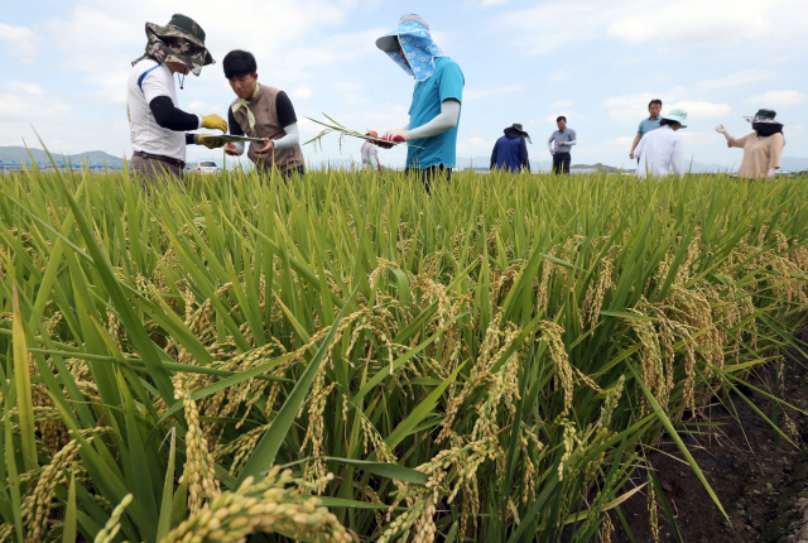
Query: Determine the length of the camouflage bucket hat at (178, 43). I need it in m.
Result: Approximately 0.38 meters.
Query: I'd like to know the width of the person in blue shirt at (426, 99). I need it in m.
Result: Approximately 0.45 meters.
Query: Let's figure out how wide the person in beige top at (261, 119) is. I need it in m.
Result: Approximately 0.44 meters.
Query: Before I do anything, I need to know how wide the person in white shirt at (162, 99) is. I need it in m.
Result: Approximately 0.53 meters.
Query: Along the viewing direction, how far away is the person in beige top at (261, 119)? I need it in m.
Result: Approximately 2.75 meters.
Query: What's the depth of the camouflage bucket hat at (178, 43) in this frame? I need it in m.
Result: Approximately 2.48 meters.
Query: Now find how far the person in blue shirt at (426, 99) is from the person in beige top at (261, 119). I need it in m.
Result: Approximately 0.95 meters.
